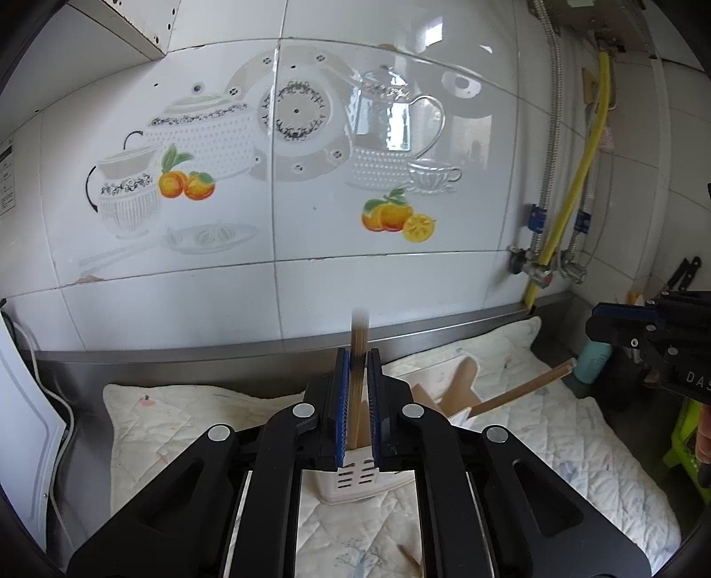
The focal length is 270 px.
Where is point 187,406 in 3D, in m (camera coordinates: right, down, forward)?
(-0.237, 0.165, 0.298)

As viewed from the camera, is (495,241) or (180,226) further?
(495,241)

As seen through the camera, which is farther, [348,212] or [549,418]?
[549,418]

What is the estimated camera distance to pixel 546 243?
1.383ft

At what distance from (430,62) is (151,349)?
1.679ft

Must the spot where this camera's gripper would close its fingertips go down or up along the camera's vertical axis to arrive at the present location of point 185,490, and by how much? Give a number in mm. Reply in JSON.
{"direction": "down", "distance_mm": 18}

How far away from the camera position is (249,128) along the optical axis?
8.78 inches

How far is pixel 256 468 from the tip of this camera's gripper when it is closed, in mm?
82

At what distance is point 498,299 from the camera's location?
17.73 inches

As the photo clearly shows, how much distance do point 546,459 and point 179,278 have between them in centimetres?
55.4

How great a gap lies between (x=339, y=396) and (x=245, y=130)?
258 mm

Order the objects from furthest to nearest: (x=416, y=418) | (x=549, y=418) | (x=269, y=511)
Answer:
(x=549, y=418)
(x=416, y=418)
(x=269, y=511)

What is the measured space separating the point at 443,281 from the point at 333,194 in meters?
0.204

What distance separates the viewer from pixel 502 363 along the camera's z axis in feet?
1.533

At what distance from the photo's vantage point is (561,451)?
0.278 meters

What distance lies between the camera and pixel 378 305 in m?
0.370

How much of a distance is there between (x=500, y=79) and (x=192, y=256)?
46.2 cm

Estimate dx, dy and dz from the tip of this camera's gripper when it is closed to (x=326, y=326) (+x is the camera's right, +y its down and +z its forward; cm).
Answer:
(-4.2, 1.7, 22.9)

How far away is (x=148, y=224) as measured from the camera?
0.227 metres

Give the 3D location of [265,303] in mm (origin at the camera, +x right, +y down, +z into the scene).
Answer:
(-112, 19, 317)

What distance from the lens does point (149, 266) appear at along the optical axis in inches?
9.72

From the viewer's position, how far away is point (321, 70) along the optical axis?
0.702 ft

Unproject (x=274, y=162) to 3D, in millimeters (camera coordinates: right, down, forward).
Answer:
(-85, -127, 248)

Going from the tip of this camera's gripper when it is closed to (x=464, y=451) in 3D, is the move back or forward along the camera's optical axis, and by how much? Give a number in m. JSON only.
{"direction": "back", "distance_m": 0.065}

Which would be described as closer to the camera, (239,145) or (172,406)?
(239,145)

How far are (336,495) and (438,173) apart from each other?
0.395 m

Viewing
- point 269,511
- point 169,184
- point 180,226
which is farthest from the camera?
point 180,226
